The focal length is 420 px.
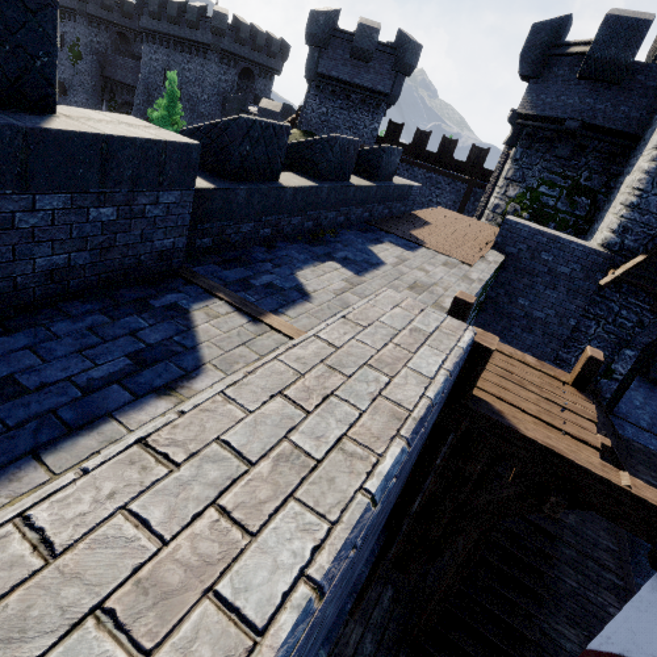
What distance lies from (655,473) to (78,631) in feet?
46.7

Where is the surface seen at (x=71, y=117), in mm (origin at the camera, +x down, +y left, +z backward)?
(-2101, 2551, -3926)

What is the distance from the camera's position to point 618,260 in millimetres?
11669

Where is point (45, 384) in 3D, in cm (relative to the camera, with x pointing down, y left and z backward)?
(42, 219, -323)

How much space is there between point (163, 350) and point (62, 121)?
2288mm

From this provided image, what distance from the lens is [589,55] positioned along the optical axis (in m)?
13.4

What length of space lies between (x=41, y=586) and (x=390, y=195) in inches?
474

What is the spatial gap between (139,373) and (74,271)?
4.71 feet

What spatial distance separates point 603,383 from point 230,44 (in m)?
41.0

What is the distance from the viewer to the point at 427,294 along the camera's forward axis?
7.49m

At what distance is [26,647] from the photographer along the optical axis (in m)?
1.11

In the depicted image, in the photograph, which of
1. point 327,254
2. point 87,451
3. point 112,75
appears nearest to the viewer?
point 87,451

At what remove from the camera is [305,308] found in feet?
18.5

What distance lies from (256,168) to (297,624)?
21.4 feet

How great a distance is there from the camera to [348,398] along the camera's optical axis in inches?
94.5

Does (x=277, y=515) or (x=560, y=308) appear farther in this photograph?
(x=560, y=308)

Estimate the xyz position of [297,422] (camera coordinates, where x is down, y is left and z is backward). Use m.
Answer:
(0.45, 0.15, -2.11)

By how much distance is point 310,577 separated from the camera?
1.48m

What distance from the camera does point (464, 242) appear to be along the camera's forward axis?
492 inches

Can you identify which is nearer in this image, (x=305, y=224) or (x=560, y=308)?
(x=305, y=224)

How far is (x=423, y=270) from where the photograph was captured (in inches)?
351

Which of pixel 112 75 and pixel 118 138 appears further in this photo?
pixel 112 75

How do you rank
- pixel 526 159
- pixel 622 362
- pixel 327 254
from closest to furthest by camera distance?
pixel 327 254
pixel 622 362
pixel 526 159
